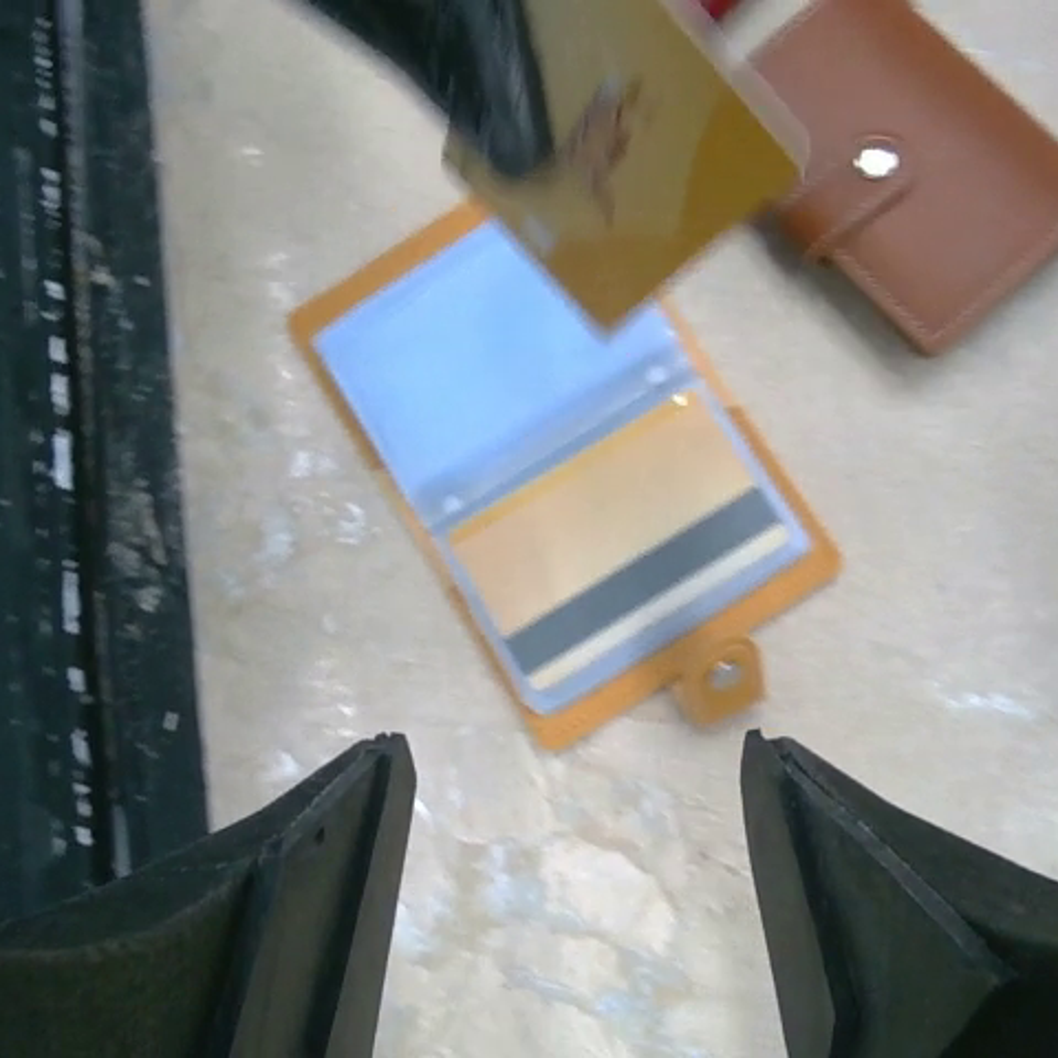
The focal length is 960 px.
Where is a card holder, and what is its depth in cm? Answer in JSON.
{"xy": [609, 519], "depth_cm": 28.1}
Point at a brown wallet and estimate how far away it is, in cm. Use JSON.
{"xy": [946, 197], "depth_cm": 27.4}
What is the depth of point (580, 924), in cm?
27.4
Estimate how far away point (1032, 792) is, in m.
0.27
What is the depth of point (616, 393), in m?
0.28
